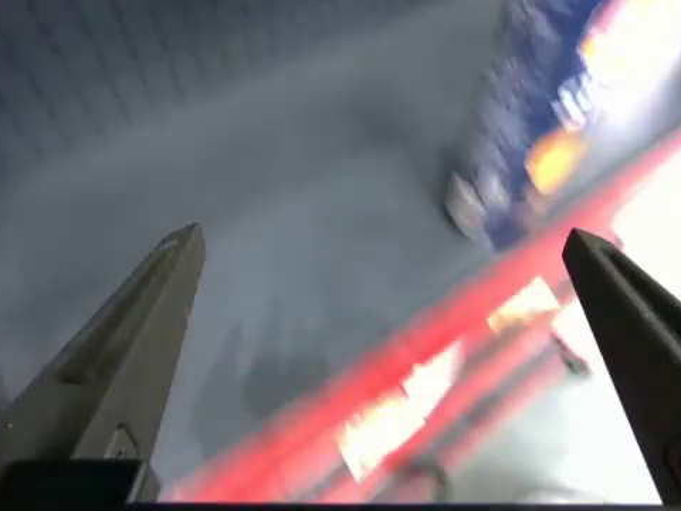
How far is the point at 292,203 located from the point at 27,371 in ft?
0.666

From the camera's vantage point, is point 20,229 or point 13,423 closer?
point 13,423

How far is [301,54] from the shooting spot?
1.518 feet

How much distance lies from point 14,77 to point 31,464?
381 millimetres

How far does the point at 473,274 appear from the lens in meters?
0.316

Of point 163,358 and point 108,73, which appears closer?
point 163,358

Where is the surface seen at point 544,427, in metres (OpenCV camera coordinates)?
(0.512, 0.434, 1.141)

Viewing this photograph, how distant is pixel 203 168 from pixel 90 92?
0.367 feet

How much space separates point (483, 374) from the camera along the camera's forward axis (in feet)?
2.396

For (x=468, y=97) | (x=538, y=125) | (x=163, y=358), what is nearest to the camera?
(x=163, y=358)

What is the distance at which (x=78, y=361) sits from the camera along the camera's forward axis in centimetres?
8.3

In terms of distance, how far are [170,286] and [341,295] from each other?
20.6 cm

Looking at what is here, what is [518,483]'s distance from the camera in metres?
1.075

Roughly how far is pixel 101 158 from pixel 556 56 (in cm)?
34.7

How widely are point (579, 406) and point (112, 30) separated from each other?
1.269 metres

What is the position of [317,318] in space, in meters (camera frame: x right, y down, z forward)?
(-0.015, 0.041, 0.299)

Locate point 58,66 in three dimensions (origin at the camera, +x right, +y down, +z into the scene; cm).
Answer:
(-21.5, -14.5, 35.9)

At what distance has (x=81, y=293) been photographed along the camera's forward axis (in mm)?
317

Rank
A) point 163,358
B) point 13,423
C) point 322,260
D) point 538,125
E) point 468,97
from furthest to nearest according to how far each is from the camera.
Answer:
point 468,97
point 322,260
point 538,125
point 163,358
point 13,423

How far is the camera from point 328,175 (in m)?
0.372

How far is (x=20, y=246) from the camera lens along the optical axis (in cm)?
34.1

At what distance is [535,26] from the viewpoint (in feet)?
0.716

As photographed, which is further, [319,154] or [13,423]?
[319,154]
